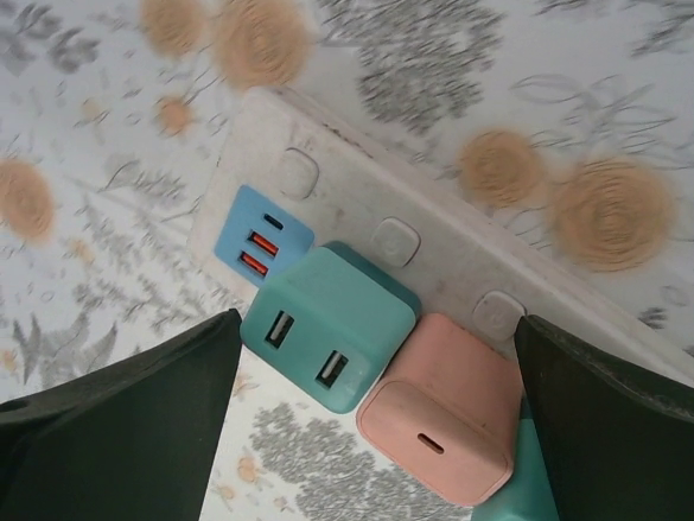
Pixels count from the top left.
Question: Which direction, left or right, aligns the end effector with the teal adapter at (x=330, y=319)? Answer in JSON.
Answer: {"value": "left"}

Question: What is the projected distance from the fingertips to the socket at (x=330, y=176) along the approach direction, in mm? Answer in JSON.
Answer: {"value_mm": 41}

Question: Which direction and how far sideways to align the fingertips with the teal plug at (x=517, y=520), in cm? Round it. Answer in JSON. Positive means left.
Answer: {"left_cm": -4}

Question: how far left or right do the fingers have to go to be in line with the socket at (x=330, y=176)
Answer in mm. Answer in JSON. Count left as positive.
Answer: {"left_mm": 16}

